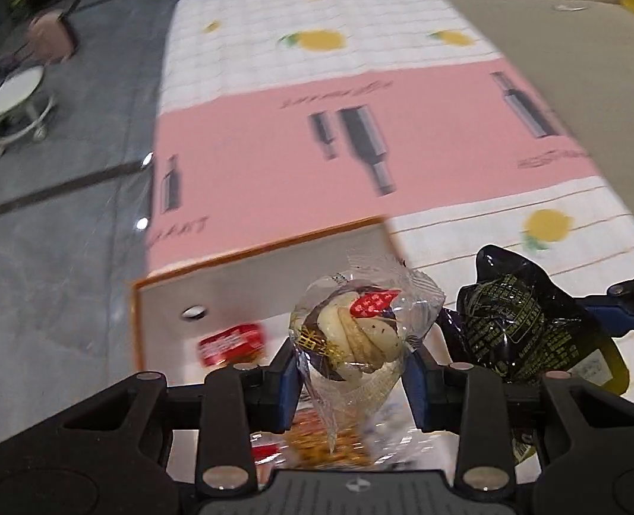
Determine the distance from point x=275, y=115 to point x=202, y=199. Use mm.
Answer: 171 mm
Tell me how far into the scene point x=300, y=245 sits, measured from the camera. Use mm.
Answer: 343 mm
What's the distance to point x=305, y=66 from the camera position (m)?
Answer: 0.675 m
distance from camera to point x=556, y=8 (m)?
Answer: 0.782 m
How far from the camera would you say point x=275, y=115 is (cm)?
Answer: 60.4 cm
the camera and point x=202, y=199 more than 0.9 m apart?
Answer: no
